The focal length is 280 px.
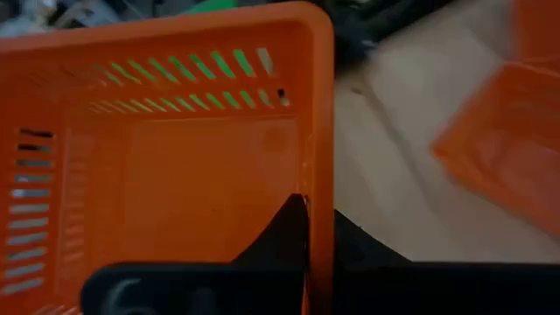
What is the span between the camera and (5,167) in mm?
146

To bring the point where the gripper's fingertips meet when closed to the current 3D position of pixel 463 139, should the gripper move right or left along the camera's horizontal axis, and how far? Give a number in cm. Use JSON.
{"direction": "right", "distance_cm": 16.1}

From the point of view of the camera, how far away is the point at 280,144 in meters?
0.153

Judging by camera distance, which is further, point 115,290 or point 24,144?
point 24,144

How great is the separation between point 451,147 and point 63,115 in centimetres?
29.3

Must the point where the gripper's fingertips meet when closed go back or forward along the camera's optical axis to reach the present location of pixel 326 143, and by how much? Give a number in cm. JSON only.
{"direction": "back", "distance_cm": 3.9}

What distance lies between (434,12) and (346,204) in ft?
0.934

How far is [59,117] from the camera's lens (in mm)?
167

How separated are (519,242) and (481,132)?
10.6 centimetres

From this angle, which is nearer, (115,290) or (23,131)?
(115,290)

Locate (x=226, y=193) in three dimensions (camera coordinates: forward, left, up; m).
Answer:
(0.158, 0.031, -0.019)

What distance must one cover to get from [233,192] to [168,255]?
0.053 m

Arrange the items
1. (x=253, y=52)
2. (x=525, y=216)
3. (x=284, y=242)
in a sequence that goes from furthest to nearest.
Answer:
(x=525, y=216) > (x=253, y=52) > (x=284, y=242)

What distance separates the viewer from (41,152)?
0.160 metres

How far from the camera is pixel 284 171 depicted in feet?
0.496

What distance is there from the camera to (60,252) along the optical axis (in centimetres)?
16.9

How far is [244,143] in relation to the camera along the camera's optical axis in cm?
15.8

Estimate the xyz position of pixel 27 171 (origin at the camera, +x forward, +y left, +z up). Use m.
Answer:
(0.154, 0.140, -0.006)

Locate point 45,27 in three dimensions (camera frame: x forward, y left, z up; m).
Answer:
(1.717, 1.451, 0.814)

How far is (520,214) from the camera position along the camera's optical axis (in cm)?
24.6

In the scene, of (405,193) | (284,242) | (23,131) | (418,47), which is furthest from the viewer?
(418,47)

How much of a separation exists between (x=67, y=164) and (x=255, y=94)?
5.13 inches

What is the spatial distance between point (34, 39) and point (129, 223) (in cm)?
10.7

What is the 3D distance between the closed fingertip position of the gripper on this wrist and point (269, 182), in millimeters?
47

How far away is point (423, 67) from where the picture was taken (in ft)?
1.146

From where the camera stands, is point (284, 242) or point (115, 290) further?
point (284, 242)

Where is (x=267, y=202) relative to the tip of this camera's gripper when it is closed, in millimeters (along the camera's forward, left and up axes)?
(42, 18, -3)
